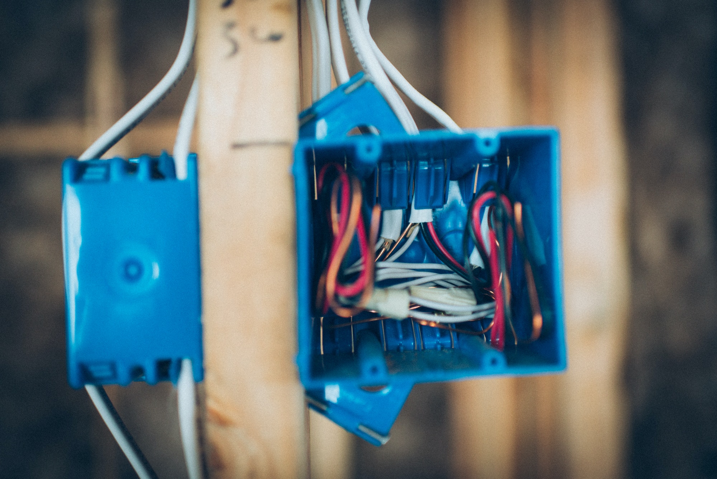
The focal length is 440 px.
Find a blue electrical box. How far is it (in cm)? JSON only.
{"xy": [442, 186], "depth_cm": 18.8}
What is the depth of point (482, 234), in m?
0.18
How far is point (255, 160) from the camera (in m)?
0.15
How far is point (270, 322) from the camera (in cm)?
15.2
